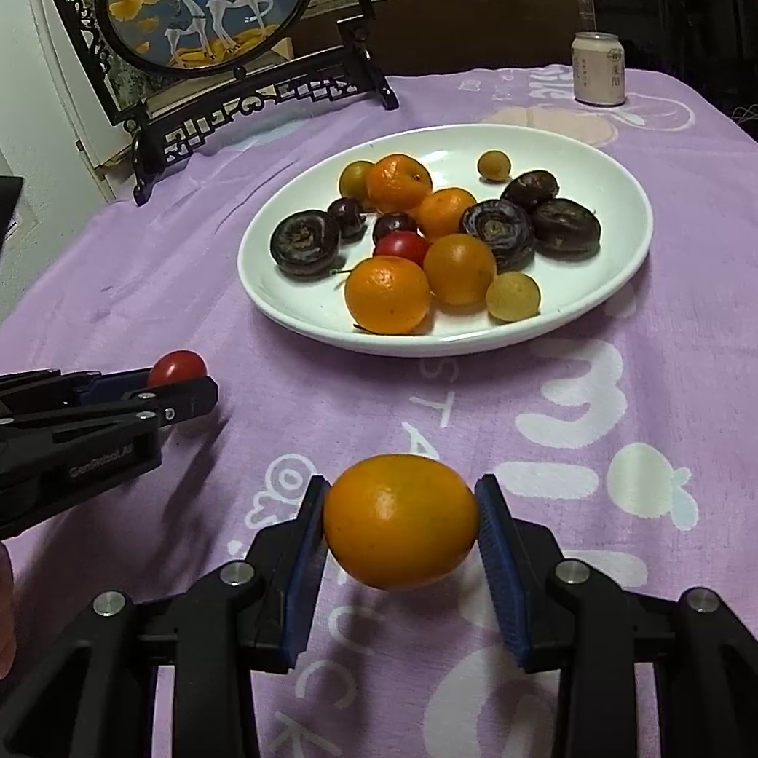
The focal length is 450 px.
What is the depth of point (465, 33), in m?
0.934
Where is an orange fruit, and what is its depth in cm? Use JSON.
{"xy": [398, 515], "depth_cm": 9.7}
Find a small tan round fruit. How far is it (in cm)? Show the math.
Location: (512, 298)
Edges: (486, 296), (540, 296)
Size in the image = 540 − 486 = 54 px
True size ≈ 2.6 cm
Depth = focal length × true size / size in the image = 450 × 2.6 / 54 = 21.7 cm
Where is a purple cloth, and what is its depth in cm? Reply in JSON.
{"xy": [742, 427], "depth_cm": 15.4}
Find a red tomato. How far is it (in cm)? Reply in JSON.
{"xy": [184, 364], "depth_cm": 20.0}
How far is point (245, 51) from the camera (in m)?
0.467
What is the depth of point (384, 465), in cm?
10.7
